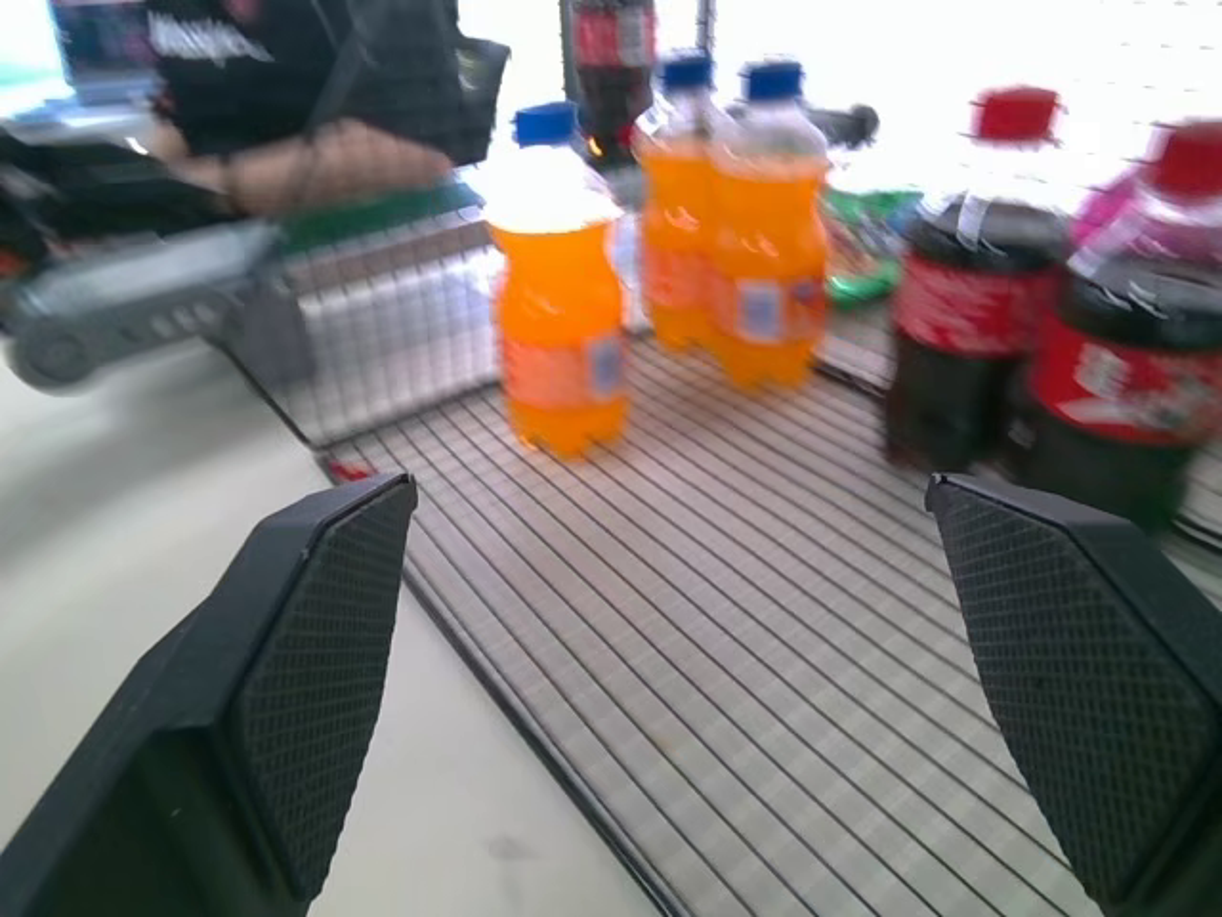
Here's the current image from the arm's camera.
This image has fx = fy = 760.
Length of the bottle at [554, 214] (longest side)?
about 16.1 centimeters
How wide do my fingers need to spread to hold the bottle at [554, 214]?
about 5.4 centimeters
Give me the depth of the bottle at [554, 214].
about 31.7 centimeters
